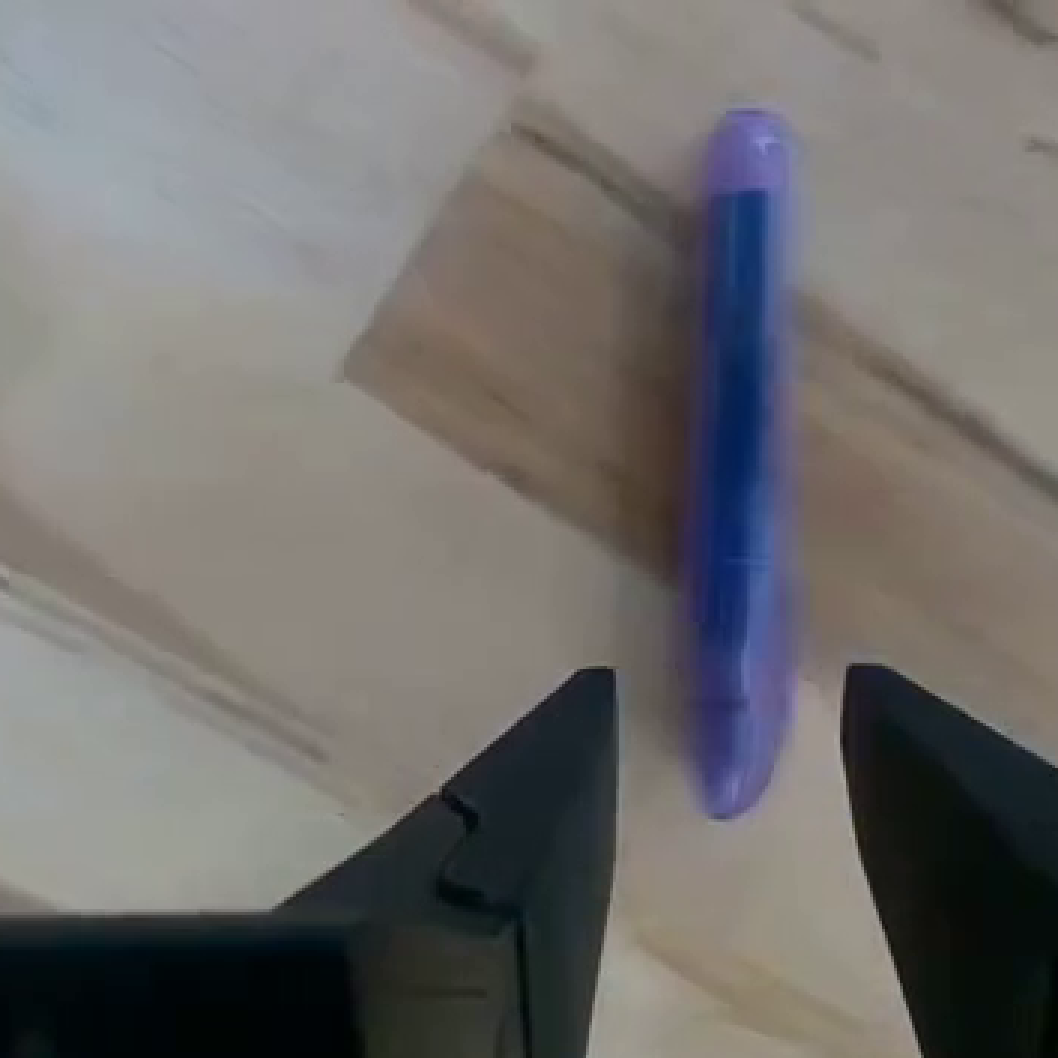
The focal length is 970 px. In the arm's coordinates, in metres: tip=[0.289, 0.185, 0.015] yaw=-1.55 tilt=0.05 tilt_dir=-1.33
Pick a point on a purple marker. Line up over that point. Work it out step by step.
Purple marker: at (736, 449)
Spot straight below the gripper: (720, 636)
Error right in the image: about 0.002 m
Error up in the image: about 0.025 m
Image right, in the arm's axes = (cos(yaw), sin(yaw)) = (cos(-1.55), sin(-1.55)) = (0.021, -1.000)
Image up, in the arm's axes = (-sin(yaw), cos(yaw)) = (1.000, 0.021)
Move = error right * image right + error up * image up = 0.002 * (0.021, -1.000) + 0.025 * (1.000, 0.021) = (0.025, -0.001) m
Target = tip + move = (0.289, 0.185) + (0.025, -0.001) = (0.314, 0.184) m
Distance to move = sqrt(0.025^2 + (-0.001)^2) = 0.025 m
Lined up before moving (within 0.02 m)? 0.025 >= 0.02, so no
